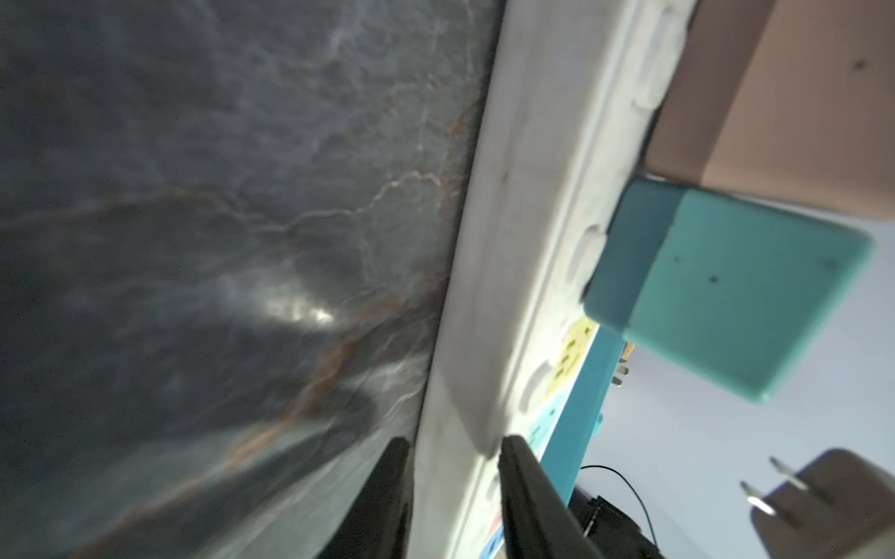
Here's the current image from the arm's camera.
Left/right direction to push the teal socket block at 722,278 to the white power strip at 585,61: left.
For the white power strip at 585,61 versus the teal socket block at 722,278 in the camera frame, the vertical direction is up.
